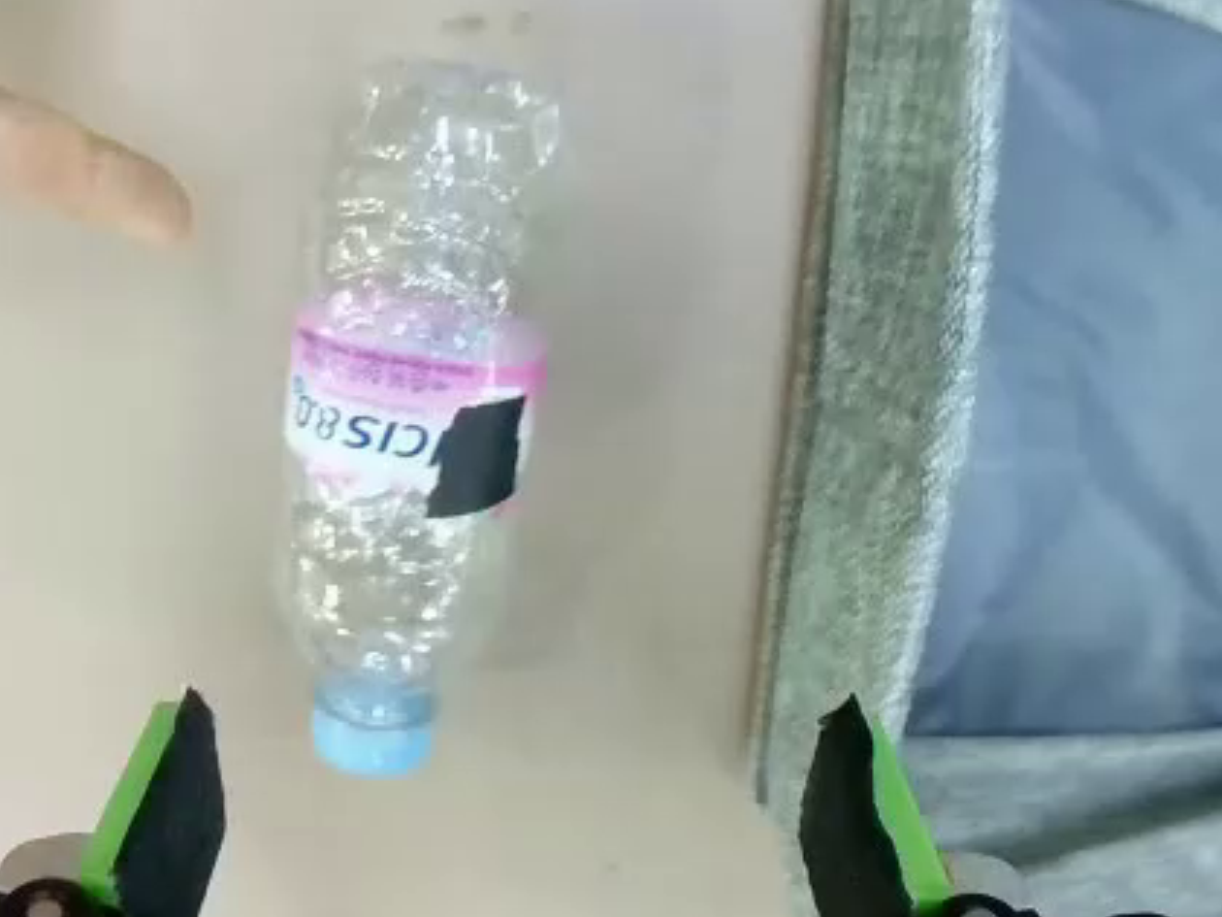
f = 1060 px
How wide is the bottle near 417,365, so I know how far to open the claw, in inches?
About 2.1 in.

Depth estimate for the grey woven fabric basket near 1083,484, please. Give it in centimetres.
The grey woven fabric basket near 1083,484 sits about 25.6 cm away.

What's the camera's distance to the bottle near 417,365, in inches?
Somewhere near 8.3 in.

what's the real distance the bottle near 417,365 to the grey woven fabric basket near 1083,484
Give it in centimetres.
The distance is about 18.6 cm.

